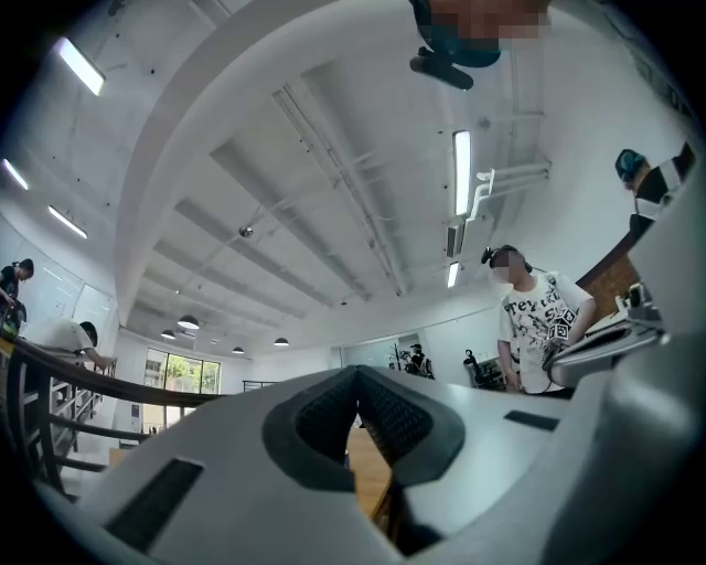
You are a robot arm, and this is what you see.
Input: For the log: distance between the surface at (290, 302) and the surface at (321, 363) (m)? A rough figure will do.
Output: 2.5
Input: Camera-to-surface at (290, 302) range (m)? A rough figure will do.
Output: 5.9
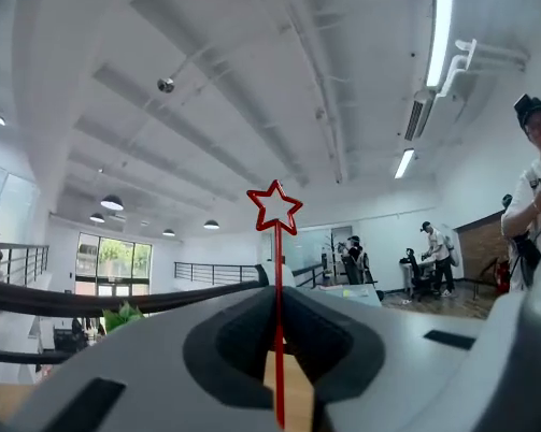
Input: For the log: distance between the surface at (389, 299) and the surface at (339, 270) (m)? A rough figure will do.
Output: 1.4
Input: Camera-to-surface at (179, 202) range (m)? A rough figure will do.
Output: 5.9
